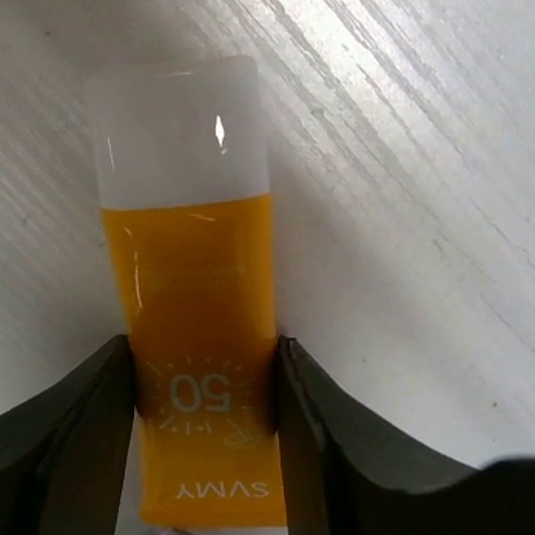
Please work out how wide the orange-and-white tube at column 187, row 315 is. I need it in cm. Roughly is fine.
3
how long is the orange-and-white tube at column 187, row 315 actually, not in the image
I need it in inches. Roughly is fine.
4
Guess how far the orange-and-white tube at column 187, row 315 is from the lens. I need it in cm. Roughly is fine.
13
